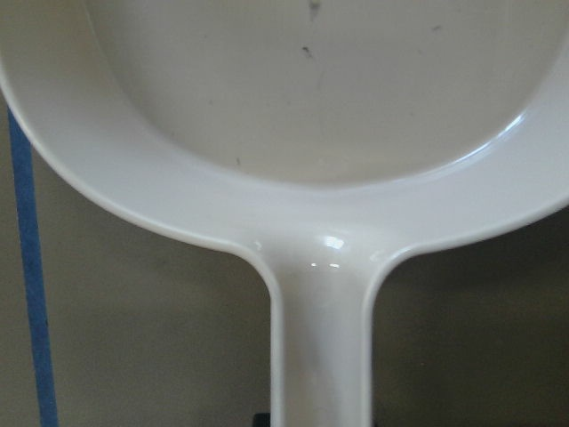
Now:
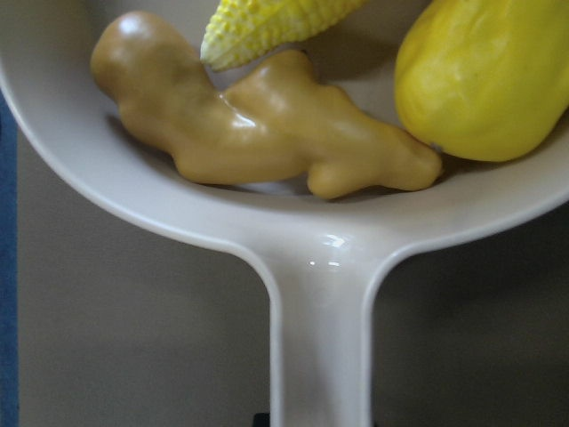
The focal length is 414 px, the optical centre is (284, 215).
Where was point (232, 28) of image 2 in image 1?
out of view
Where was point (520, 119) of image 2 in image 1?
out of view
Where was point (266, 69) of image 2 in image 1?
out of view
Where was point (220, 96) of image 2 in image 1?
out of view
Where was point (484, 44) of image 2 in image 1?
out of view
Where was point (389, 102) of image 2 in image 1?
out of view
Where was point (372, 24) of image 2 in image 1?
out of view
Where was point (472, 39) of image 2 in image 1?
out of view
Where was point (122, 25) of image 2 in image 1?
out of view
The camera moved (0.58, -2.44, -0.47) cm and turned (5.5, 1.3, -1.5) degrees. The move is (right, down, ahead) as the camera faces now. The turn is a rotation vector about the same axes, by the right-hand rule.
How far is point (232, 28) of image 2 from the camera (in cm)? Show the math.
In image 1: out of view, so can't triangulate
Estimated depth ≈ 14.2 cm
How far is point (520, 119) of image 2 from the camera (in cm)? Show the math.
In image 1: out of view, so can't triangulate
Estimated depth ≈ 12.3 cm
